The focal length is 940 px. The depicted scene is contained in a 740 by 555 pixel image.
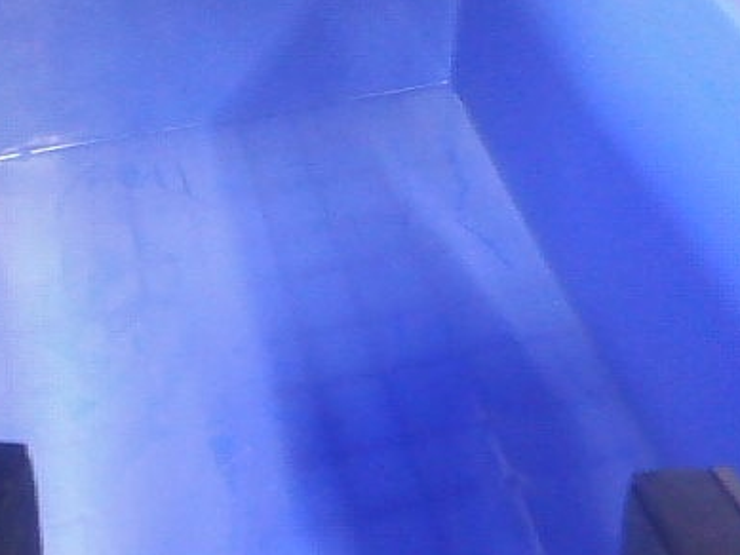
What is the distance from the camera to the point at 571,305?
0.41 m

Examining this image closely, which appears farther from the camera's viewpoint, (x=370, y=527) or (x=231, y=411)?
(x=231, y=411)

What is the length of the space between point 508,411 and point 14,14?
10.96 inches

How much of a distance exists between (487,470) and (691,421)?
76 millimetres

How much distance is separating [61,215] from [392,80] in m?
0.18

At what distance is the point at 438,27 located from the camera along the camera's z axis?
0.48 meters

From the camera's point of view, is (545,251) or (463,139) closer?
(545,251)

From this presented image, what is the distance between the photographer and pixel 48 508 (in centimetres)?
34.6

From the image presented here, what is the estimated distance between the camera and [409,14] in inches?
18.72

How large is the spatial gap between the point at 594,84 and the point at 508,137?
0.09 metres

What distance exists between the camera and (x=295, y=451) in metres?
0.37

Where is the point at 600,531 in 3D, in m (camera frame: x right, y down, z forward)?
(0.083, 0.092, 0.345)

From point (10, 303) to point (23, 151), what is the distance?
0.315 ft

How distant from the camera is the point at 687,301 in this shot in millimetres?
321

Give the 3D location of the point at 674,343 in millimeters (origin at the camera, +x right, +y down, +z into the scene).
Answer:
(106, 23, 335)

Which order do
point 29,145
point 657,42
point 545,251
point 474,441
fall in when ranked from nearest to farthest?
point 657,42, point 474,441, point 545,251, point 29,145

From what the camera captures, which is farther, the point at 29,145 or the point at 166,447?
the point at 29,145

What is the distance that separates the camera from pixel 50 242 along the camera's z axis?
0.44 meters

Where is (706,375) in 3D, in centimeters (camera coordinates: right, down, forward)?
(11.1, 3.3, 31.9)

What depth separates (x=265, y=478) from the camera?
1.177 ft

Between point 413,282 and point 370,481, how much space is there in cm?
10.3

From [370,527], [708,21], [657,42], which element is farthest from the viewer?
[370,527]

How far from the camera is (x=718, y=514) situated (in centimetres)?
9.8
